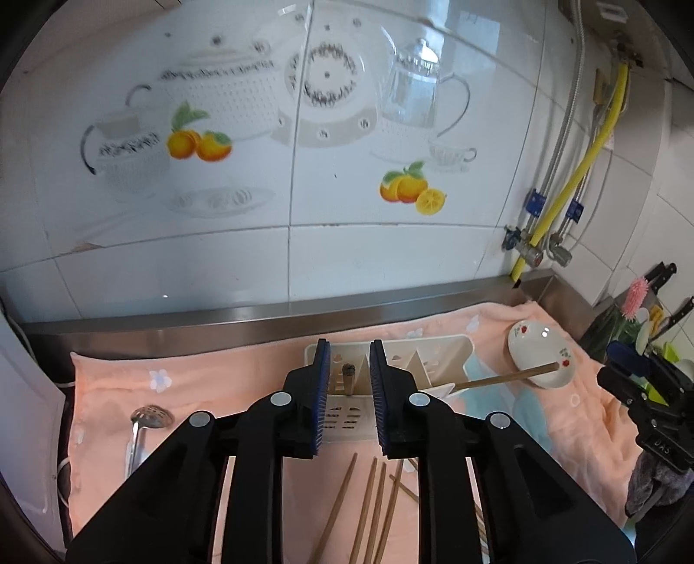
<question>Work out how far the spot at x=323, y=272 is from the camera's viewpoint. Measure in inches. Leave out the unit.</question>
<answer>13.3</answer>
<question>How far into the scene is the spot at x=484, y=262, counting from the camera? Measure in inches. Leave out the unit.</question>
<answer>17.3</answer>
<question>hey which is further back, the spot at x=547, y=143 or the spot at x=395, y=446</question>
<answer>spot at x=547, y=143</answer>
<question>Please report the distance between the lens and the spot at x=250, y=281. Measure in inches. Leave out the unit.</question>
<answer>12.2</answer>
